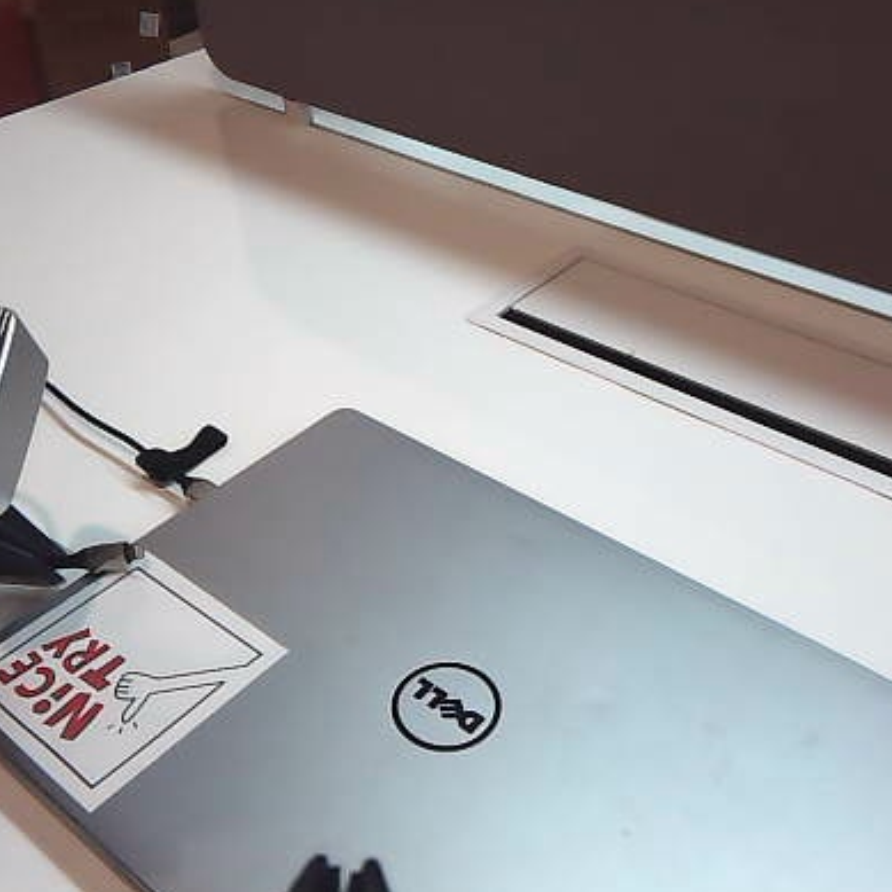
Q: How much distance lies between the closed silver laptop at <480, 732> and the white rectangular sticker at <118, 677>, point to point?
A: 13.9 cm.
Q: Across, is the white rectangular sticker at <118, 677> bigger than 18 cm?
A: No.
